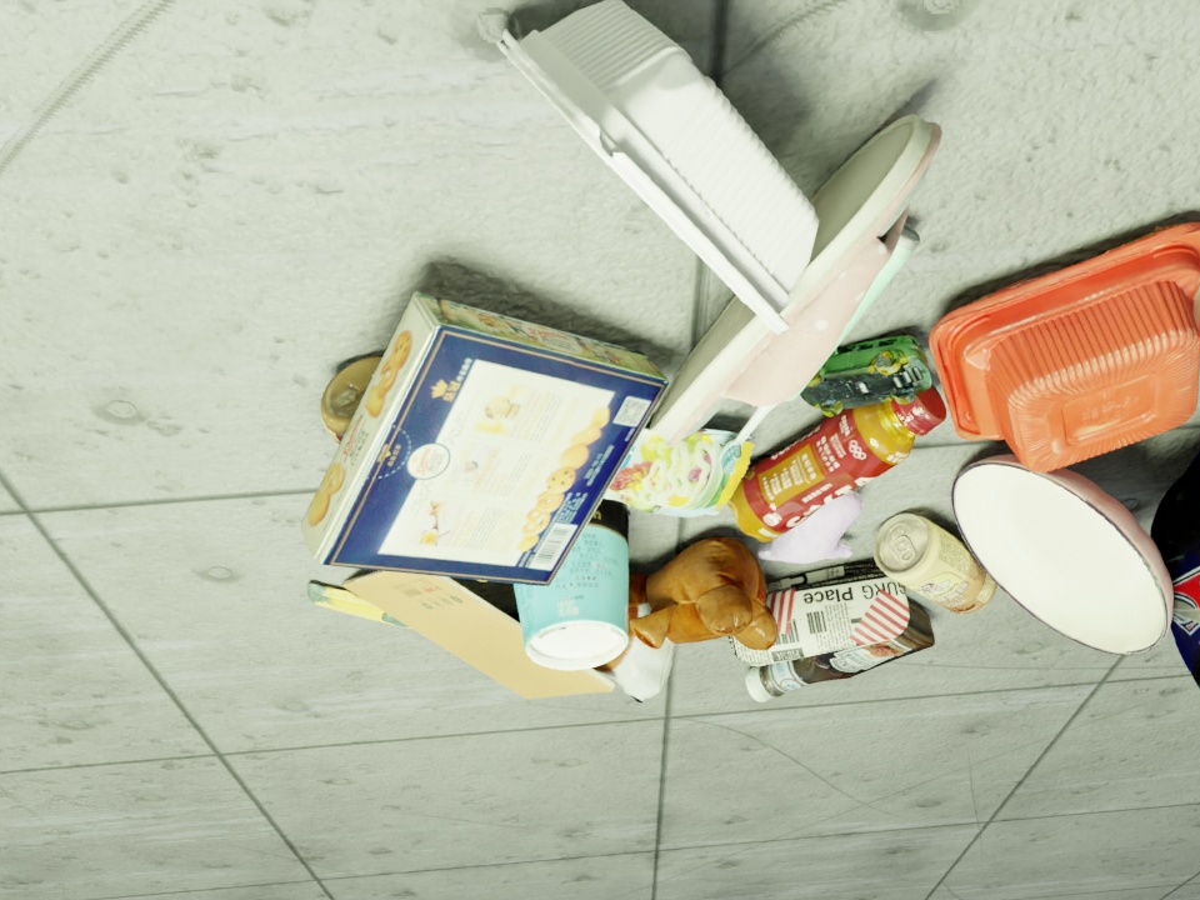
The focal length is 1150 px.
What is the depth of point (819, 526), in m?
0.920
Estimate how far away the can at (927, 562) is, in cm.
99.0
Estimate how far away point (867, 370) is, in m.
0.763
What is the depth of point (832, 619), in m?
0.988
